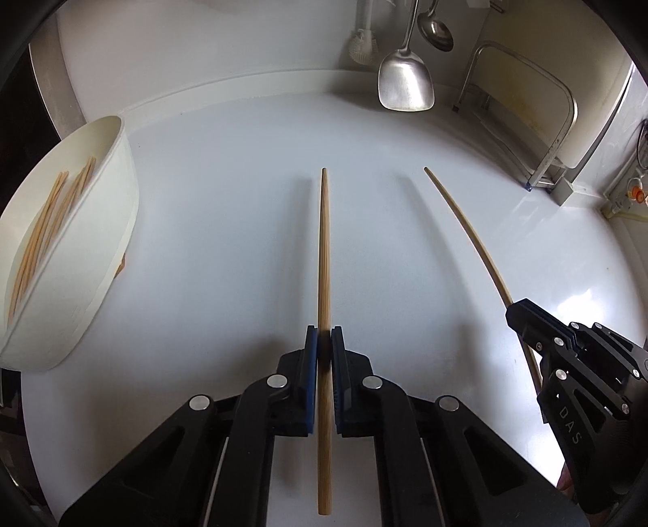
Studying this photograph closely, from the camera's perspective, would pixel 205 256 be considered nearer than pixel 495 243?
Yes

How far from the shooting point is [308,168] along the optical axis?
0.220 meters

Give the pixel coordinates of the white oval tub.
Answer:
(109, 227)

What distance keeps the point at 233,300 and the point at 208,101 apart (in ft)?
1.095

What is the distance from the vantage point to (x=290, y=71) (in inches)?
11.19

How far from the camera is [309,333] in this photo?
115 mm

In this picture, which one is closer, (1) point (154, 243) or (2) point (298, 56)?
(1) point (154, 243)

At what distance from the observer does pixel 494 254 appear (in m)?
0.187

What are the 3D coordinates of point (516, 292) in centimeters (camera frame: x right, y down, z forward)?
(16.9, 1.8, 17.0)

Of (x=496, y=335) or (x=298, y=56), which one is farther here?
(x=298, y=56)

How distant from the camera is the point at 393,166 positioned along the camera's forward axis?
231 mm

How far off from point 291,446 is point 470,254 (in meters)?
0.195

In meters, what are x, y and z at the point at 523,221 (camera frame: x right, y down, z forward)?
(0.230, -0.057, 0.215)

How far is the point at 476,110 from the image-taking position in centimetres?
31.4

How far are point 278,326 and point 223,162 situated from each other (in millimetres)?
177

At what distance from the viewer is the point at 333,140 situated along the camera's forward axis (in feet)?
0.811

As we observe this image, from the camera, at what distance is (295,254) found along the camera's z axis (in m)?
0.173

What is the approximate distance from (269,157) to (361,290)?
0.161m
